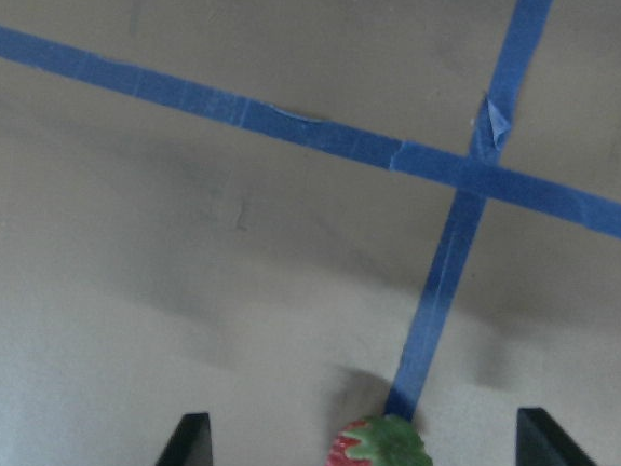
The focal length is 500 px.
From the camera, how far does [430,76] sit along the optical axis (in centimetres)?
15.5

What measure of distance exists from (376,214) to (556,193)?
0.06 m

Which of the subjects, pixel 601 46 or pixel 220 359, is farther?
pixel 220 359

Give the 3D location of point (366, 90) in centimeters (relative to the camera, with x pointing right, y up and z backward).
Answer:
(1.8, 4.5, -15.8)

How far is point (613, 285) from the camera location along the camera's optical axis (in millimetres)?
154

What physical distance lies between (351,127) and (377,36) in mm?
29

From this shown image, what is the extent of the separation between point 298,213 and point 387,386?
0.07m

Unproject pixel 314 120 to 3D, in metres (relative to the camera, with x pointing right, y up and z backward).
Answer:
(0.001, 0.036, -0.160)

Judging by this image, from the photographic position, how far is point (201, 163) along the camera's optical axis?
16.6 centimetres

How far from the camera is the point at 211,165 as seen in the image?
0.17 metres

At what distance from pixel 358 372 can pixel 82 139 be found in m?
0.12

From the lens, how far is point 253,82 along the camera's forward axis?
0.16 m

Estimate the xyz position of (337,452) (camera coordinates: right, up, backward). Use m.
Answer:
(0.008, -0.067, -0.152)

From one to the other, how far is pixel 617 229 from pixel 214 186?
128 mm

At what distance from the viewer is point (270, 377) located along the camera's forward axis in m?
0.17

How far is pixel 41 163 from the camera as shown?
0.567 feet

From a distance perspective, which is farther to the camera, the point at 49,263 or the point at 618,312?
the point at 49,263

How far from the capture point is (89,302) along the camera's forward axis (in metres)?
0.18

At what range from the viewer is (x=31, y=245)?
17.7cm

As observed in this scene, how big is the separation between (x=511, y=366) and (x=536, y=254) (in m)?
0.04
